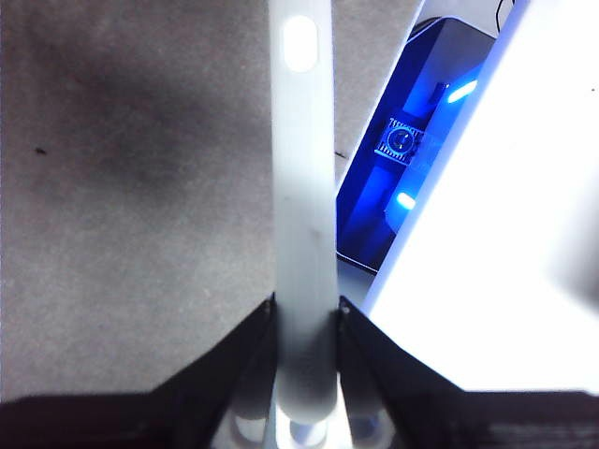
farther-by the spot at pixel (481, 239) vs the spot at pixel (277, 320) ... 12.8 cm
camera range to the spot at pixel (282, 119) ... 11.5 cm
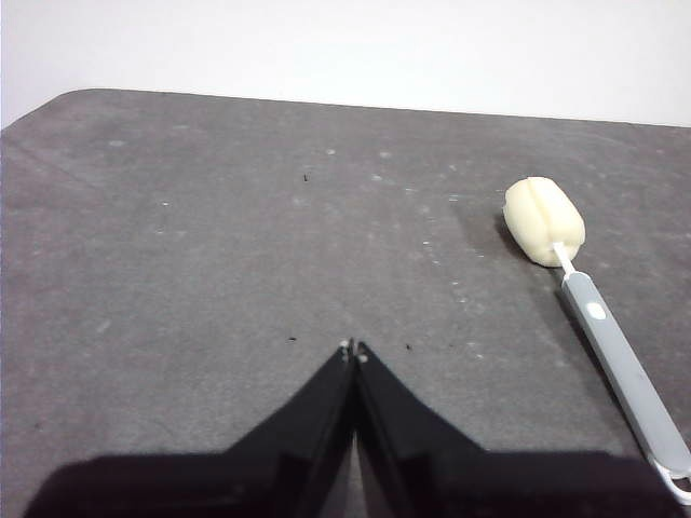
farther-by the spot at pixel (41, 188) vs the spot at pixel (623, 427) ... 17.2 cm
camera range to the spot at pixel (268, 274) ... 35.7 cm
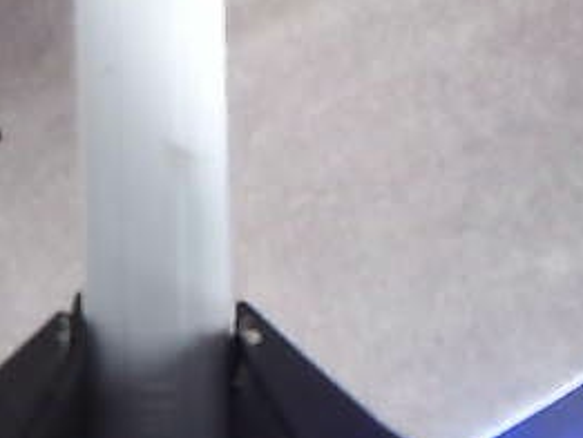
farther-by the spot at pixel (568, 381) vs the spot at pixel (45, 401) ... 23.2 cm
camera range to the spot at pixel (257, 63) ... 32.7 cm
